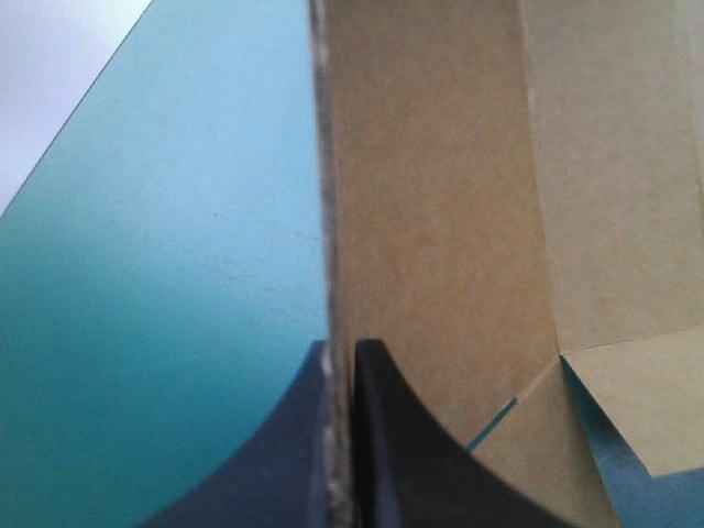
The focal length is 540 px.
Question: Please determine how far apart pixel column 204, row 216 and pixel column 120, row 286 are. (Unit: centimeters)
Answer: Around 8.3 centimeters.

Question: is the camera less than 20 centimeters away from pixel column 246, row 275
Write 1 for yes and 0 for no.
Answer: 0

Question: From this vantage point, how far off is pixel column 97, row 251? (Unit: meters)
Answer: Around 0.431 meters.

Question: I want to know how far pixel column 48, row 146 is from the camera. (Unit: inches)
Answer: Around 18.5 inches.

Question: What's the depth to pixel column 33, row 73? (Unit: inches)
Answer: Around 19.7 inches.

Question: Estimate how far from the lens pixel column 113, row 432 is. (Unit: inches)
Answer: Around 15.3 inches.

